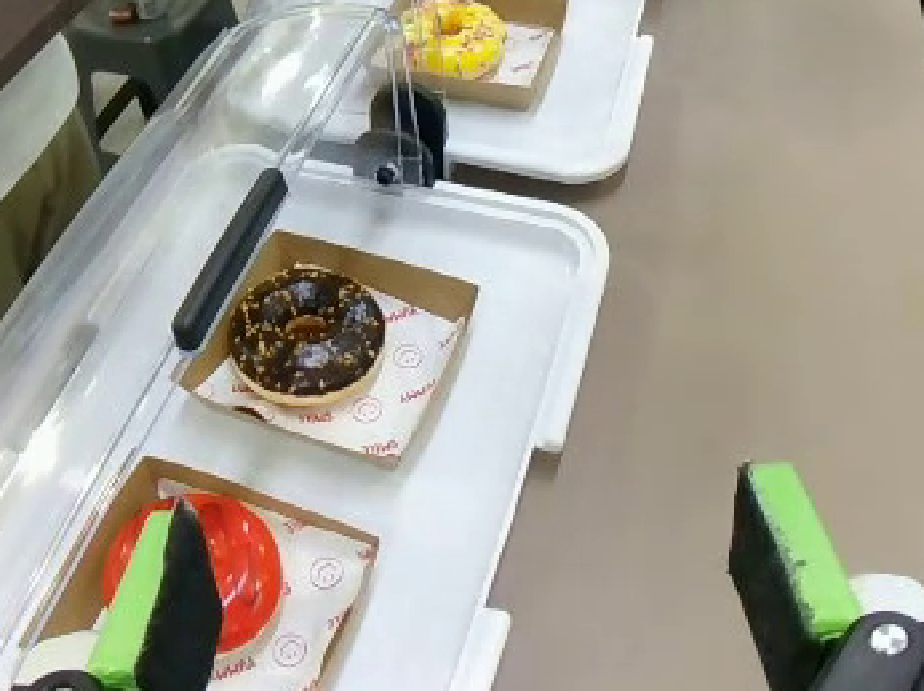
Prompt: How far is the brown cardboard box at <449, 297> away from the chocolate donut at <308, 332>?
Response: 91 mm

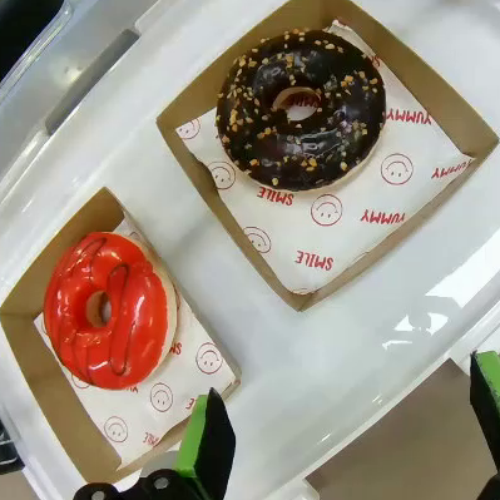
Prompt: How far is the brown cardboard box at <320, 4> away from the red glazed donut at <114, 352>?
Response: 228 mm

